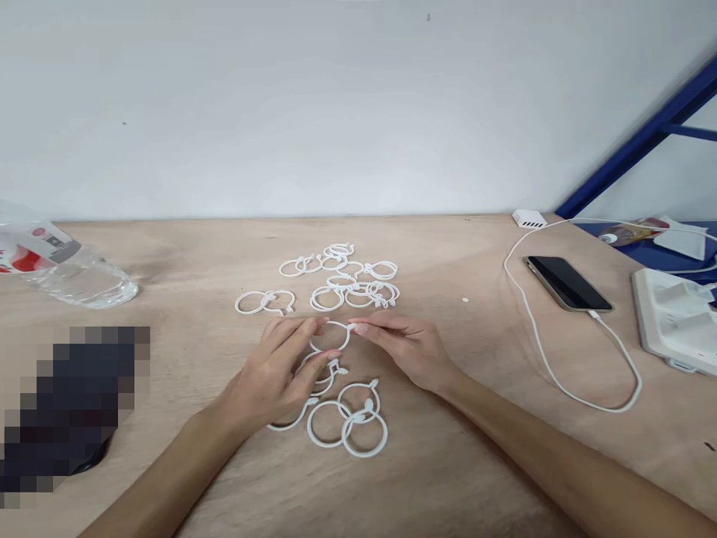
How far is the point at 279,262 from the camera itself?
40.5 cm

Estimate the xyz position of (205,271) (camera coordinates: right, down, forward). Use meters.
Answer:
(-0.252, 0.006, 0.383)

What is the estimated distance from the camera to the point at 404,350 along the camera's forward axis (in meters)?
0.22

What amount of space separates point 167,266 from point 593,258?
0.81 m

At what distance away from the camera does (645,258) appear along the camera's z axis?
62.3cm

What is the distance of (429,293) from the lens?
36.7 cm

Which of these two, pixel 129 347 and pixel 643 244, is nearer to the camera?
pixel 129 347

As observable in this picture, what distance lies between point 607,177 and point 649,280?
1.098ft

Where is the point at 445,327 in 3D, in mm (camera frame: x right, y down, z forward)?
(122, 107, 323)

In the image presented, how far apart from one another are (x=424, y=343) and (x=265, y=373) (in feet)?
0.49

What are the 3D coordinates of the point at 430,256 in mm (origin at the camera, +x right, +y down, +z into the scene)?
(138, -31, 443)

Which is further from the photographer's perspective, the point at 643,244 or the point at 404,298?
the point at 643,244

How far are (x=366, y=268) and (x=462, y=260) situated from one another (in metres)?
0.19

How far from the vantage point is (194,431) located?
0.19 metres

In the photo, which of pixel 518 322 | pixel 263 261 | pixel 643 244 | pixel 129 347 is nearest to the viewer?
pixel 129 347

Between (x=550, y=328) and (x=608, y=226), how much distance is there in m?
0.54

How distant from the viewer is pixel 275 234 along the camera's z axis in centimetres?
46.7

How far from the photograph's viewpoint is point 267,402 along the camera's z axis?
0.20 metres

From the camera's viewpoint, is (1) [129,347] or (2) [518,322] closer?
(1) [129,347]

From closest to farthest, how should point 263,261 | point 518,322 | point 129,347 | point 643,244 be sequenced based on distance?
point 129,347, point 518,322, point 263,261, point 643,244

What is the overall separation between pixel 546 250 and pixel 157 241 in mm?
764

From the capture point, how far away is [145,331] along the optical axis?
25.9 centimetres

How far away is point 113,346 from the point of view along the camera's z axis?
0.900 feet
